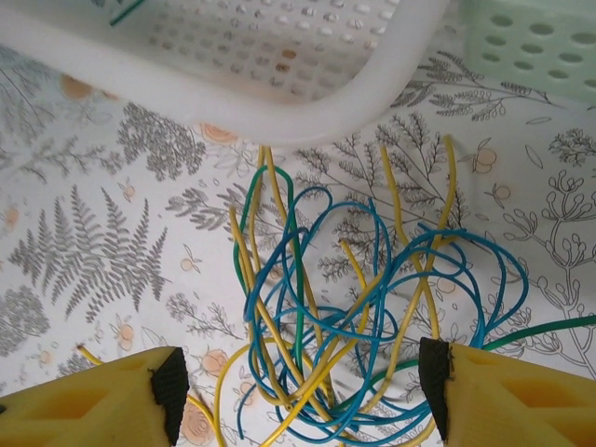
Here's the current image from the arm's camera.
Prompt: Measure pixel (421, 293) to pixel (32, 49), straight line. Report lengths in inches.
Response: 8.4in.

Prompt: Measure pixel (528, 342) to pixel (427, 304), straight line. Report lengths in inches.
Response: 1.9in.

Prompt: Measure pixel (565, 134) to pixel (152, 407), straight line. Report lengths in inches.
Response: 8.2in.

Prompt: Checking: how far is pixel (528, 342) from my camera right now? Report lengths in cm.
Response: 17.3cm.

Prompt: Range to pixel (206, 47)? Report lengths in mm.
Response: 247mm.

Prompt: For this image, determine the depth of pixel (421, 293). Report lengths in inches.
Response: 7.5in.

